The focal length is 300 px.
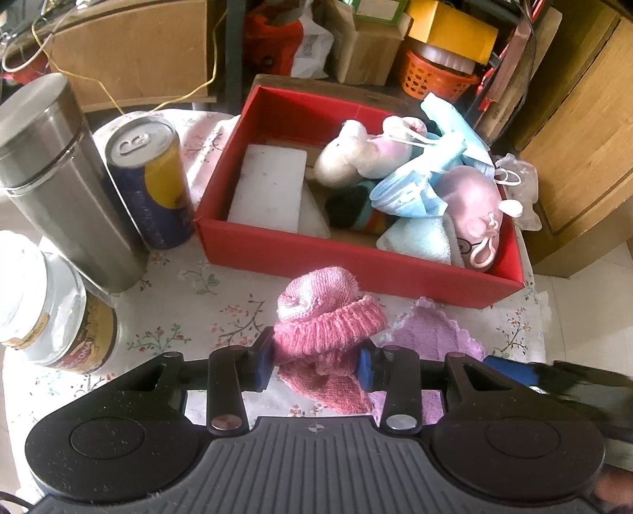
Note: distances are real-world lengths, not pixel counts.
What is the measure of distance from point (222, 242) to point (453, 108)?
0.249 m

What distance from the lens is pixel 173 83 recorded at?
1.605ft

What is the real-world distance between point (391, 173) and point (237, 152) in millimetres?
136

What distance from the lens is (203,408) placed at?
0.201 m

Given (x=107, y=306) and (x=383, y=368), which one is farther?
(x=107, y=306)

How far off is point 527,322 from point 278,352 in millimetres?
319

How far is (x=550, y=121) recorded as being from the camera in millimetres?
536

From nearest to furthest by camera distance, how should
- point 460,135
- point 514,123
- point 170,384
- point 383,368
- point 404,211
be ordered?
point 170,384 < point 383,368 < point 460,135 < point 404,211 < point 514,123

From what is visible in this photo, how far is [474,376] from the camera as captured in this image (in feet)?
0.269

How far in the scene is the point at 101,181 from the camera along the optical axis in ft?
0.467

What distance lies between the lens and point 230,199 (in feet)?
0.797

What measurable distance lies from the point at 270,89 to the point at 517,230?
364 millimetres

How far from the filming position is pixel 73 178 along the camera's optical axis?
0.114m

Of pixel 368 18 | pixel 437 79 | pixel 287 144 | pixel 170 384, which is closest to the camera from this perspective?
pixel 170 384

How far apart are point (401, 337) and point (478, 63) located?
751mm

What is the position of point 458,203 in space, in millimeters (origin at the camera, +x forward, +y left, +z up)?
(227, -121, 54)

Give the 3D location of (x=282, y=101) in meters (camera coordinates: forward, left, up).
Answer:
(0.284, 0.036, 0.179)

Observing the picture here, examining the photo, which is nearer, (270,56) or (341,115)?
(341,115)

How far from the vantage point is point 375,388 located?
0.097 meters

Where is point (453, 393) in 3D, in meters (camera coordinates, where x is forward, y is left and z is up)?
(0.076, -0.041, -0.038)

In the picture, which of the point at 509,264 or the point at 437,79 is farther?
the point at 437,79

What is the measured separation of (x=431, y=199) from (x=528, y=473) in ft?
0.656

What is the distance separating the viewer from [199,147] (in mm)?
304
